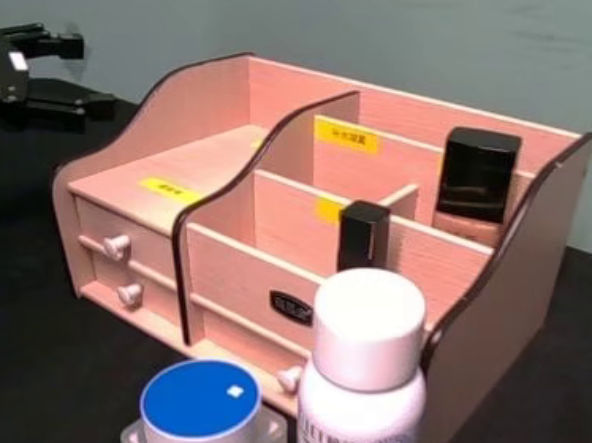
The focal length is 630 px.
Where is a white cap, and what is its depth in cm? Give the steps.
Location: (368, 310)
Edges: (367, 391), (370, 268)
Apparent size = √((370 - 367)² + (391 - 268)²) = 123 px
Actual size ≈ 4.1 cm
Depth = focal length × actual size / apparent size = 630 × 4.1 / 123 = 21.0 cm
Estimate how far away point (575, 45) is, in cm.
48.3
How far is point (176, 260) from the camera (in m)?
0.356
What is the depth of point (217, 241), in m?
0.335
